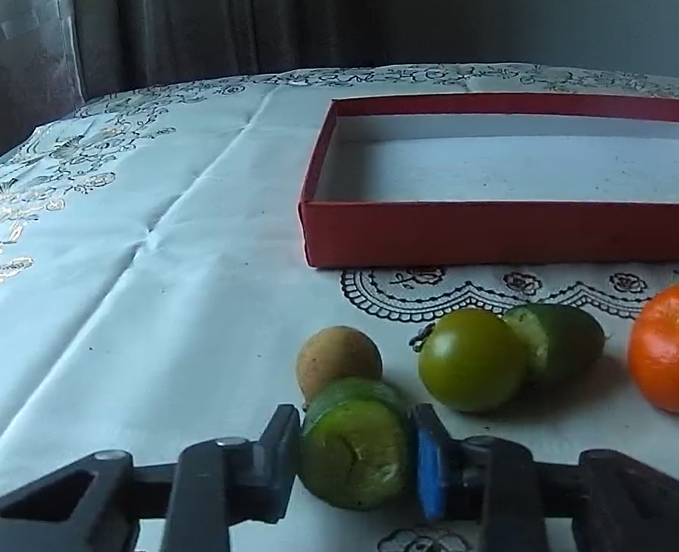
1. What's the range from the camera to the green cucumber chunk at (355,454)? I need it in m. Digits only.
0.127
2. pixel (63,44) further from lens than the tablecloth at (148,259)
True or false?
True
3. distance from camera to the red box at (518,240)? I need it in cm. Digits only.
24.2
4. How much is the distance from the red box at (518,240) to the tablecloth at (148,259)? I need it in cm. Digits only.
18.8
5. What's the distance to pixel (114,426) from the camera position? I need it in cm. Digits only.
18.2
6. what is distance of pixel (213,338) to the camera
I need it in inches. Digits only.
8.9
